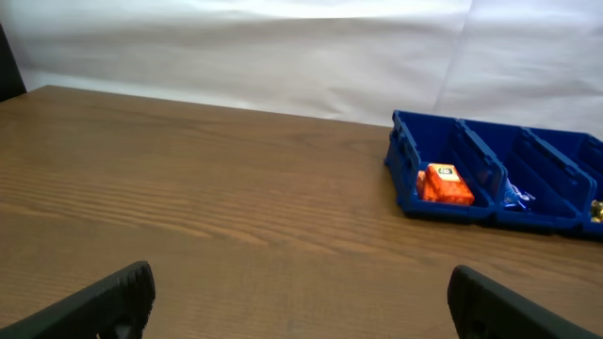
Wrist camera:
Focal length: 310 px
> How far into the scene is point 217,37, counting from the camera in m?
About 0.545 m
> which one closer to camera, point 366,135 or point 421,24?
Point 421,24
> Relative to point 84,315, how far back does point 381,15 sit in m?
About 0.421 m
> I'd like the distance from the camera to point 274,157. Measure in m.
About 0.472 m
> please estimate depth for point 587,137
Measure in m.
About 0.437 m
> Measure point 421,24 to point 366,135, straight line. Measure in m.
About 0.201 m
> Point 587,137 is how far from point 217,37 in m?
About 0.603 m
